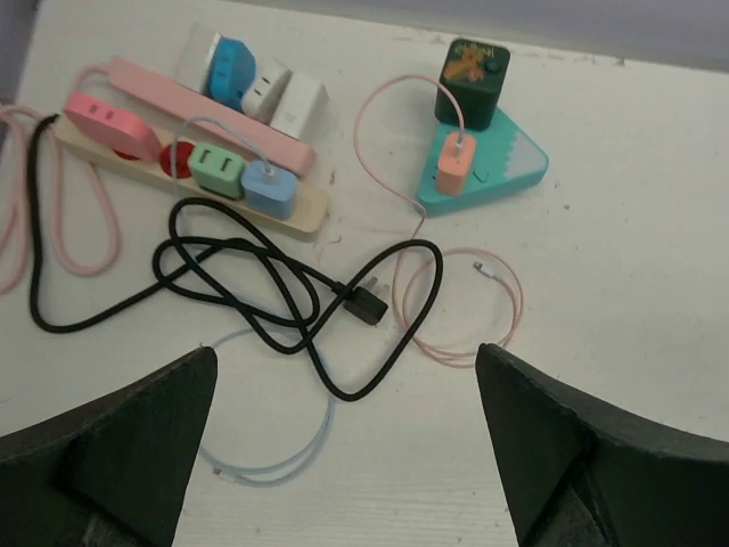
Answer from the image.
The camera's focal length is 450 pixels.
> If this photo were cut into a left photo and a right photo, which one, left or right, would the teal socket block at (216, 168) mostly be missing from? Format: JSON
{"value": "right"}
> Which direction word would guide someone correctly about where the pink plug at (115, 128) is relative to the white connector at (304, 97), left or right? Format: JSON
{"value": "left"}
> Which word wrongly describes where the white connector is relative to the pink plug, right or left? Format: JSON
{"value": "left"}
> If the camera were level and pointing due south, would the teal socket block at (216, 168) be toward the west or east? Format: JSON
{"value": "east"}
